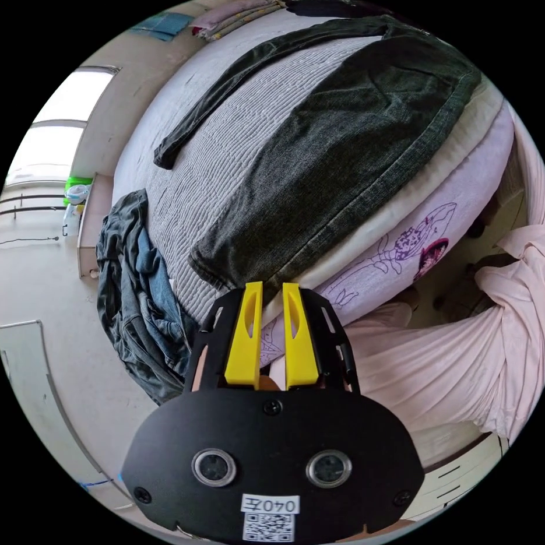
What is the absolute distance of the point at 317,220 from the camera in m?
0.155

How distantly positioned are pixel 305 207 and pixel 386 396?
236mm

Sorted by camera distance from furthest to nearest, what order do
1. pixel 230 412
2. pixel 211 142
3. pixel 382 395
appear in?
pixel 211 142
pixel 382 395
pixel 230 412

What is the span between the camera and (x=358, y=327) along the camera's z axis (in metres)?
0.246

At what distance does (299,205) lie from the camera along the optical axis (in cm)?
15.3

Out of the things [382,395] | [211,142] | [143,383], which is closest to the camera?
[382,395]

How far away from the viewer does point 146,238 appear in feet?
1.237

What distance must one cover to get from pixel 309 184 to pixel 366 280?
0.372 feet

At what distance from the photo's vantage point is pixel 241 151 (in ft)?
0.681

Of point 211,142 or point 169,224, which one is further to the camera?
point 169,224

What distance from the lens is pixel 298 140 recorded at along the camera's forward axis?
149mm

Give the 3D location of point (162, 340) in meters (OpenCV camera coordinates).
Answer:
(-0.226, 0.136, 0.276)

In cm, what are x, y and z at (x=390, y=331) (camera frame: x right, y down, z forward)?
(20.2, 9.9, 22.6)

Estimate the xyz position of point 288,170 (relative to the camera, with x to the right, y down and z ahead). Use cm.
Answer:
(1.7, -10.6, 15.3)

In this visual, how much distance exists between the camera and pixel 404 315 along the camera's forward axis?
35.2 centimetres

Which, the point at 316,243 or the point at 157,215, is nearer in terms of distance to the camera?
the point at 316,243

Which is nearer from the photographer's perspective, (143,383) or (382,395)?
(382,395)

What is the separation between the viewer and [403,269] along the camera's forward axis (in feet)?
0.449

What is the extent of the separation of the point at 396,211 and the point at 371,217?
0.028 meters

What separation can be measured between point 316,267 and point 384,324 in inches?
8.82

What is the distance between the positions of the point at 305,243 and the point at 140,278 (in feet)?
1.464

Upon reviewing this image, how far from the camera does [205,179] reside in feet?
0.841

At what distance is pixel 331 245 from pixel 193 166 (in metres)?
0.326
